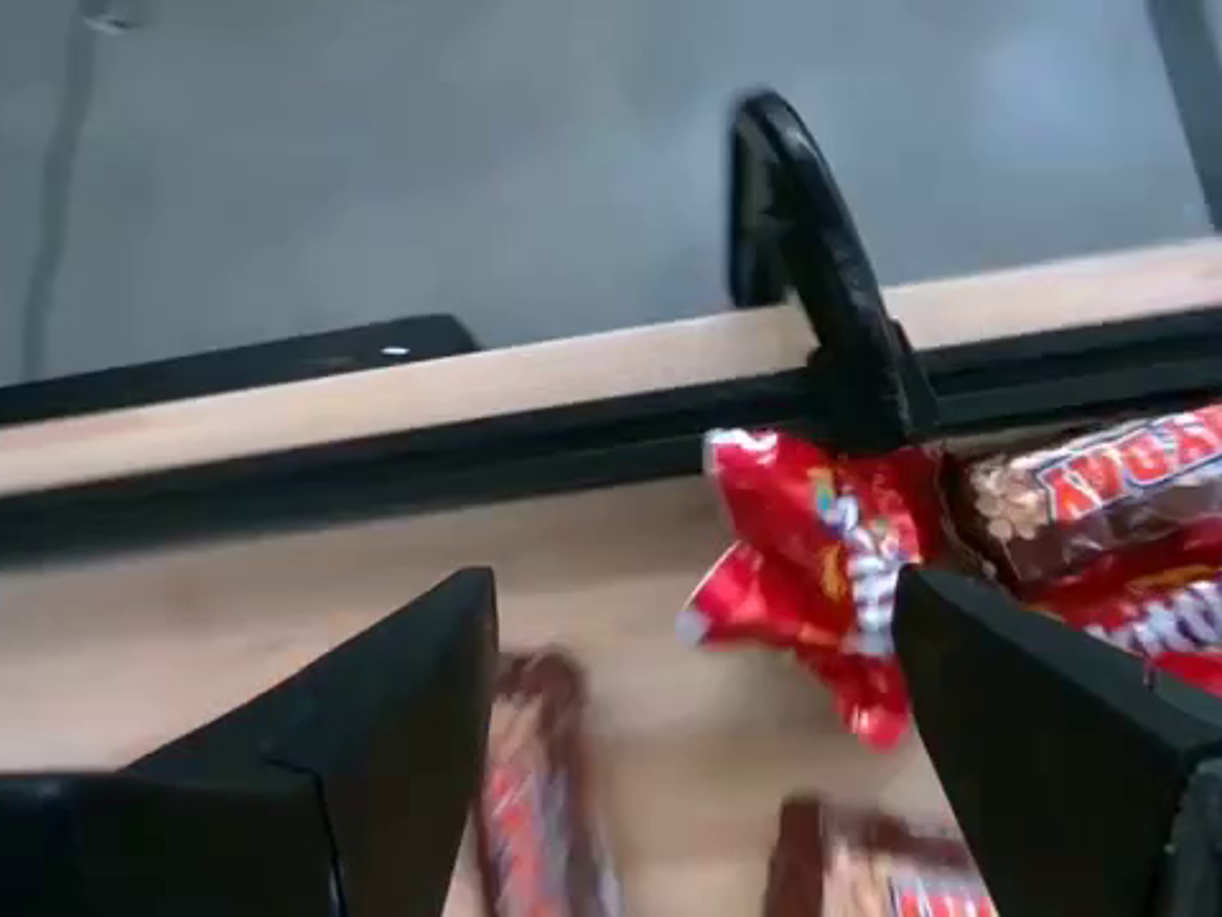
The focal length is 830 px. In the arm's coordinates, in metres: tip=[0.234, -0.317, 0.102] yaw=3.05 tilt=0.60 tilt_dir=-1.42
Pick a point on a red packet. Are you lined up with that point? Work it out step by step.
Red packet: at (818, 574)
Spot straight below the gripper: (734, 616)
Gap right in the picture: about 0.019 m
Gap up in the picture: about 0.010 m
Picture right, in the arm's axes = (cos(yaw), sin(yaw)) = (cos(3.05), sin(3.05)) = (-0.996, 0.091)
Picture up, in the arm's axes = (-sin(yaw), cos(yaw)) = (-0.091, -0.996)
Move = gap right * picture right + gap up * picture up = 0.019 * (-0.996, 0.091) + 0.010 * (-0.091, -0.996) = (-0.020, -0.008) m
Goal = tip + move = (0.234, -0.317) + (-0.020, -0.008) = (0.214, -0.325) m
Distance to move = sqrt((-0.020)^2 + (-0.008)^2) = 0.022 m
Lined up (within 0.02 m)? 0.022 >= 0.02, so no
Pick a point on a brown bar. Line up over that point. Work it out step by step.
Brown bar: at (1149, 472)
Spot straight below the gripper: (734, 616)
Gap right in the picture: about 0.095 m
Gap up in the picture: about 0.033 m
Picture right, in the arm's axes = (cos(yaw), sin(yaw)) = (cos(3.05), sin(3.05)) = (-0.996, 0.091)
Picture up, in the arm's axes = (-sin(yaw), cos(yaw)) = (-0.091, -0.996)
Move = gap right * picture right + gap up * picture up = 0.095 * (-0.996, 0.091) + 0.033 * (-0.091, -0.996) = (-0.098, -0.024) m
Goal = tip + move = (0.234, -0.317) + (-0.098, -0.024) = (0.136, -0.341) m
Distance to move = sqrt((-0.098)^2 + (-0.024)^2) = 0.101 m
Lined up to begin with (within 0.02 m)? 0.101 >= 0.02, so no
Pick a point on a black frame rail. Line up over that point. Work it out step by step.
Black frame rail: at (309, 485)
Spot straight below the gripper: (734, 616)
Gap right in the picture: about -0.115 m
Gap up in the picture: about 0.037 m
Picture right, in the arm's axes = (cos(yaw), sin(yaw)) = (cos(3.05), sin(3.05)) = (-0.996, 0.091)
Picture up, in the arm's axes = (-sin(yaw), cos(yaw)) = (-0.091, -0.996)
Move = gap right * picture right + gap up * picture up = -0.115 * (-0.996, 0.091) + 0.037 * (-0.091, -0.996) = (0.111, -0.047) m
Goal = tip + move = (0.234, -0.317) + (0.111, -0.047) = (0.345, -0.364) m
Distance to move = sqrt(0.111^2 + (-0.047)^2) = 0.121 m
Lined up to begin with (within 0.02 m)? 0.121 >= 0.02, so no
